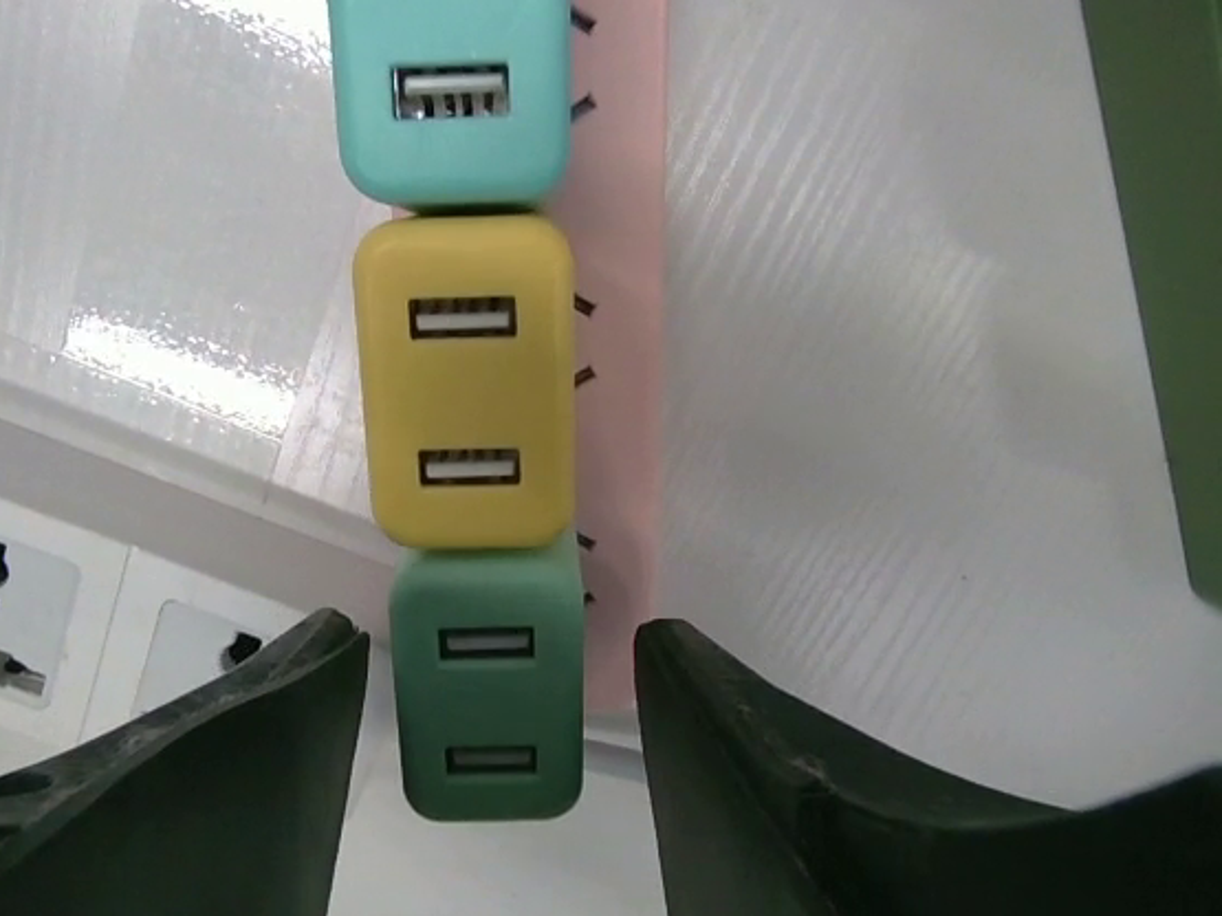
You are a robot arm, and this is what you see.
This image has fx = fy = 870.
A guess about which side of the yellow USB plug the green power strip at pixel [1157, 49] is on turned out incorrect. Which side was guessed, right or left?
left

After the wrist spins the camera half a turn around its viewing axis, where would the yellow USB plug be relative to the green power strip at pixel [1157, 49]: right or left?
right

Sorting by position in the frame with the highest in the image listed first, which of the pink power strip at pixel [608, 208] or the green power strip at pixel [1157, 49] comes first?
the green power strip

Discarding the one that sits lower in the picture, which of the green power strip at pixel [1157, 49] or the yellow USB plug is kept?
the green power strip

